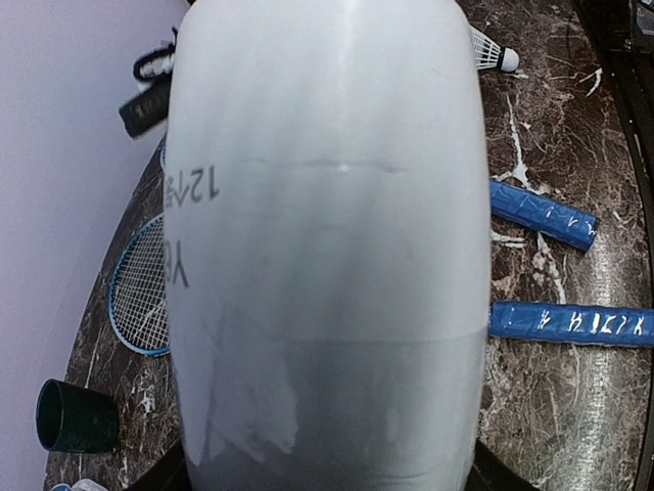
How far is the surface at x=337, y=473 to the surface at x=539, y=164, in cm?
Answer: Estimated: 30.7 cm.
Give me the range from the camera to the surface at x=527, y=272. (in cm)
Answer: It's roughly 23.2 cm from the lens.
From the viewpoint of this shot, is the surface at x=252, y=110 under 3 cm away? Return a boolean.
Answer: false
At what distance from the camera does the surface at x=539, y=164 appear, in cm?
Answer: The camera is 26.1 cm from the surface at x=539, y=164.
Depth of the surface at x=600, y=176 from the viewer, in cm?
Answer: Its depth is about 22.8 cm.
